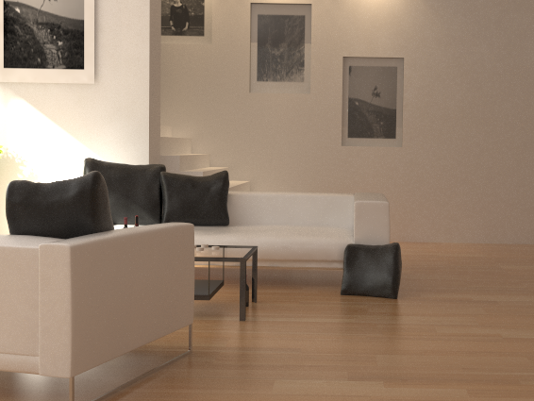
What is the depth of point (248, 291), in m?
6.123
